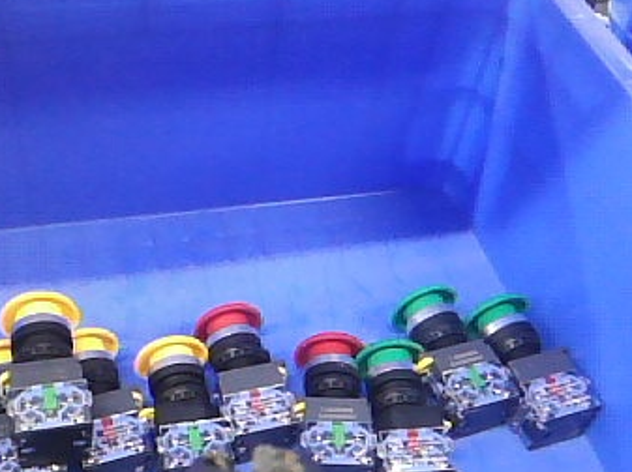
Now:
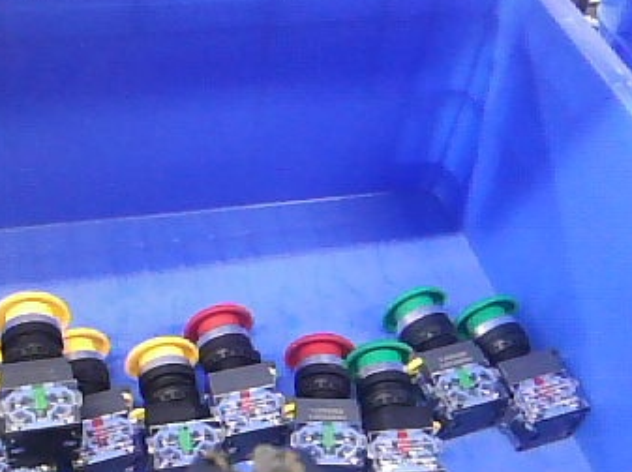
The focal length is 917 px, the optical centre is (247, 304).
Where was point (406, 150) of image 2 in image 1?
[415, 148]
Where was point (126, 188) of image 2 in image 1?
[135, 187]
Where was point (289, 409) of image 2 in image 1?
[299, 408]
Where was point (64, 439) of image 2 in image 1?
[74, 438]
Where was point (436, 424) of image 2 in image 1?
[446, 423]
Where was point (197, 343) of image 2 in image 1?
[207, 342]
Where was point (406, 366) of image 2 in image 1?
[416, 365]
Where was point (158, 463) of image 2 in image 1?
[168, 463]
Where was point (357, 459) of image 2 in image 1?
[367, 459]
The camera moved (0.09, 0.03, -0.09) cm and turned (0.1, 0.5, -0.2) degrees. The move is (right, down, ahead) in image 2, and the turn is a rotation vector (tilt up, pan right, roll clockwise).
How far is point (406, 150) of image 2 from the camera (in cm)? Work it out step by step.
Match in image 1: (415, 148)
Lens distortion: small
With the camera's turn undone = (415, 148) rotated by (-0.1, -0.5, 0.2) degrees = (407, 150)
Shift in x = 407 - 406 = 1 px, too small to triangulate
Depth ~ 57.1 cm
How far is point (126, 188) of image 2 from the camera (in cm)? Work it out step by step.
Match in image 1: (135, 187)
Lens distortion: small
With the camera's turn undone = (135, 187) rotated by (-0.1, -0.5, 0.2) degrees = (127, 188)
Shift in x = 127 - 126 = 1 px, too small to triangulate
Depth ~ 54.2 cm
